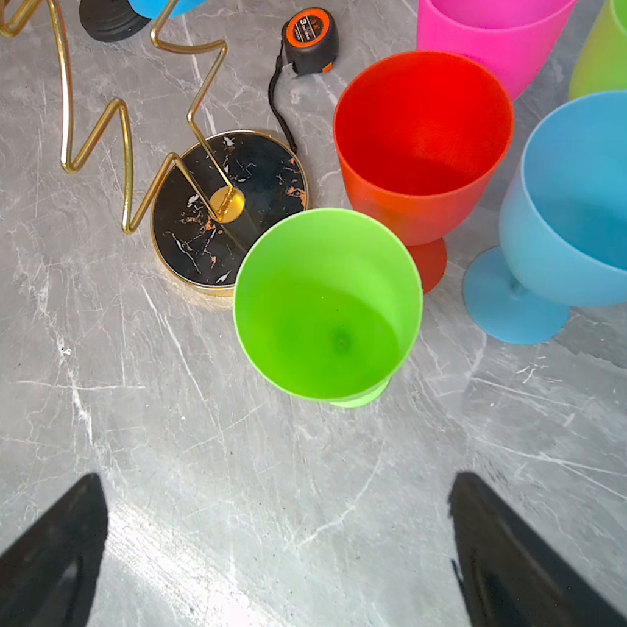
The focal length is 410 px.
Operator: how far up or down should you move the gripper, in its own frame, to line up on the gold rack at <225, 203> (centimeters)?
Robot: 3.6 cm down.
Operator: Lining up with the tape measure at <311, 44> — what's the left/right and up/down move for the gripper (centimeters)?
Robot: 2.7 cm right, then 8.7 cm up.
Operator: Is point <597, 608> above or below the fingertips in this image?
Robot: Below.
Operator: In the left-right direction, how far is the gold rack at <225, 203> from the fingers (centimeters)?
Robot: 5.3 cm left.
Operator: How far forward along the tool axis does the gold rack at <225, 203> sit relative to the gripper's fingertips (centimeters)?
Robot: 30.0 cm.
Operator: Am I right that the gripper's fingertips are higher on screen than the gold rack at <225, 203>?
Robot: No.
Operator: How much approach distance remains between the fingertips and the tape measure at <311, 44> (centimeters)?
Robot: 38.9 cm.
